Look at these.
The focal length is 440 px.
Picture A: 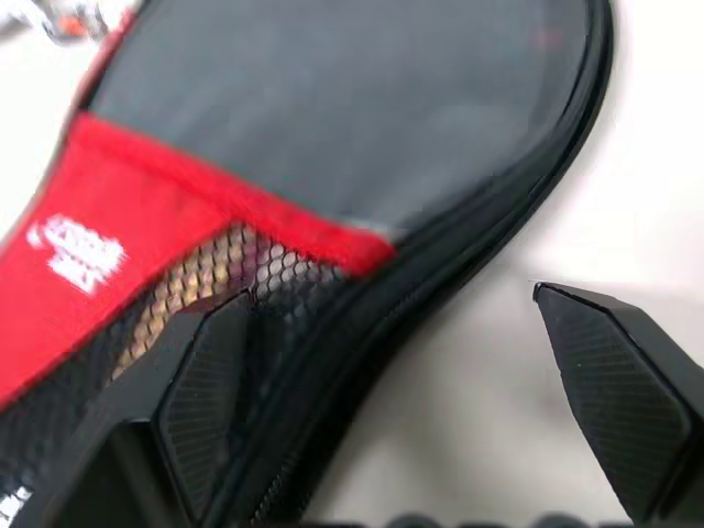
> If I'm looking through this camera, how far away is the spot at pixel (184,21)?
approx. 0.177 m
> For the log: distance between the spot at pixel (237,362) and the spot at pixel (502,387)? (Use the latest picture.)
approx. 0.064 m
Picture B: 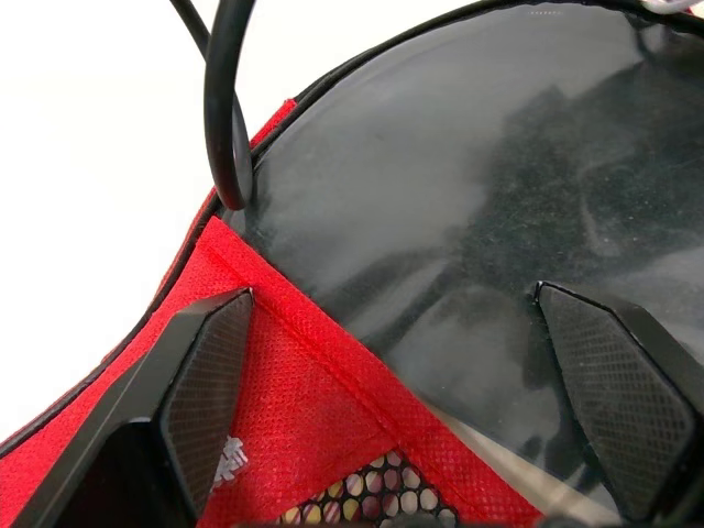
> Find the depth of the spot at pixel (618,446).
approx. 0.073 m
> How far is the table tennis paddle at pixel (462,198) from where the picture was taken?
approx. 0.114 m
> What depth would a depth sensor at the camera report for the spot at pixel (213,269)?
approx. 0.118 m
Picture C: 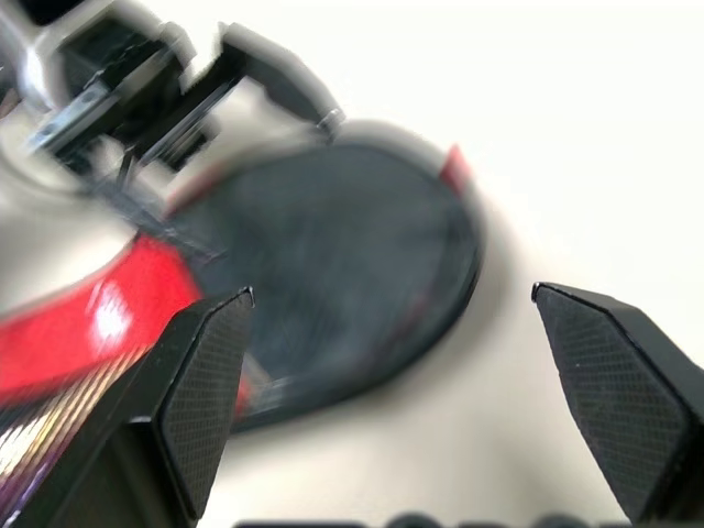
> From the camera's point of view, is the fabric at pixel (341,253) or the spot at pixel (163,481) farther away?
the fabric at pixel (341,253)
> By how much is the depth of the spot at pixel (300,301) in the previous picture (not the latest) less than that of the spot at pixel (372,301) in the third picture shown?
0.108 m
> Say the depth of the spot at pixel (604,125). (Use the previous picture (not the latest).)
approx. 0.118 m
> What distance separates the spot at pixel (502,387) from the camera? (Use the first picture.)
approx. 0.107 m
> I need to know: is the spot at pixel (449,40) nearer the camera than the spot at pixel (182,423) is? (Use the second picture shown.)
no
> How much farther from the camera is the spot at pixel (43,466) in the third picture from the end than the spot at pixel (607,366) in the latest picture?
0.025 m
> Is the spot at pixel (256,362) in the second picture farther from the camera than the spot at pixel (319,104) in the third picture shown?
no
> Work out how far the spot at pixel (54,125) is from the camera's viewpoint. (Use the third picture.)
approx. 0.165 m
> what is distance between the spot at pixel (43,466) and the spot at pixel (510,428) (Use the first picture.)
approx. 0.111 m
